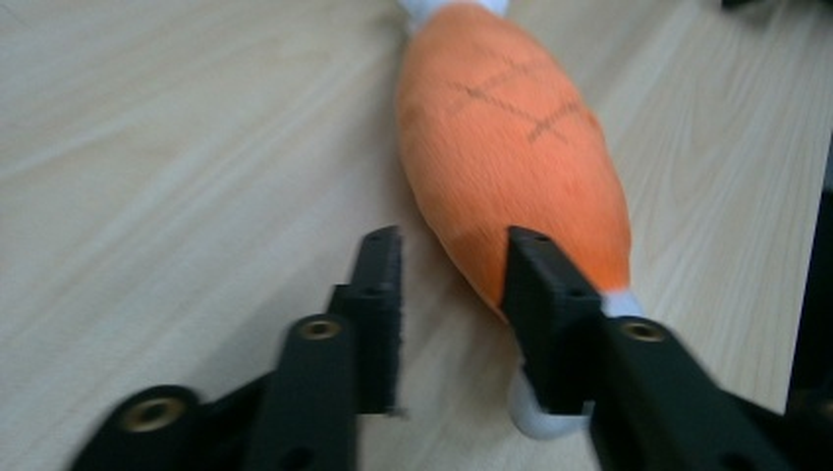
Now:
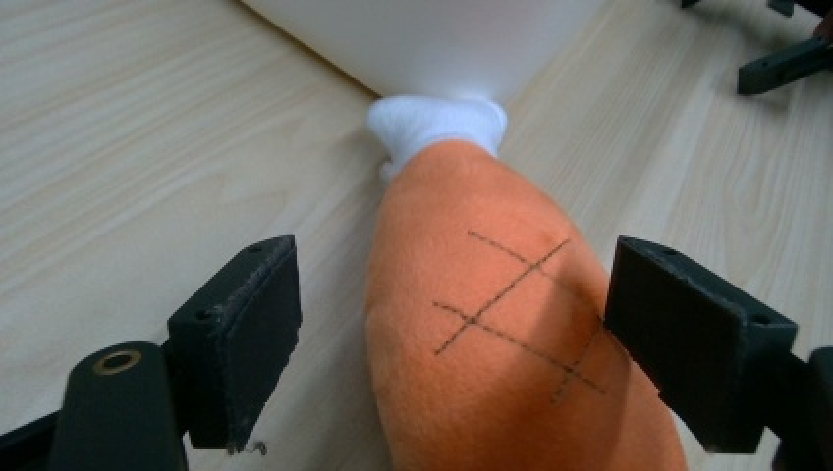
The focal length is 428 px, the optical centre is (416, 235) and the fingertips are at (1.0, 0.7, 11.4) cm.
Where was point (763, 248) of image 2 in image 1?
[725, 127]
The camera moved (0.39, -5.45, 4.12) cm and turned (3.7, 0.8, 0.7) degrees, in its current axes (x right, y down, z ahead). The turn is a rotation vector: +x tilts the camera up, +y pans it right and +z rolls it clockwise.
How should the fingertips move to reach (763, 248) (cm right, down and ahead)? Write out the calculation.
In image 1: (725, 127)
Lens distortion: small
Without the rotation = (725, 127) rotated by (-3.7, -0.8, -0.7) degrees = (711, 153)
Shift in y = 153 − 248 = -95 px
Pixels from centre = 153 − 235 = -82 px
Depth = (focal length × move down − pixels from centre × move ahead) ÷ shift = (428 × (-5.45) − (-82) × 4.12) ÷ (-95) = (-2332.6 − (-337.84)) ÷ (-95) = -1994.76 ÷ (-95) = 21.0 cm
Right of the camera ≈ 17.2 cm
Down from the camera ≈ 0.6 cm
From the fingertips = (right, down, depth) − fingertips = (17.2, 0.6, 21.0) − (1.0, 0.7, 11.4) = (16.2, -0.1, 9.6) cm
If I closed now, would that point be between the fingertips? no
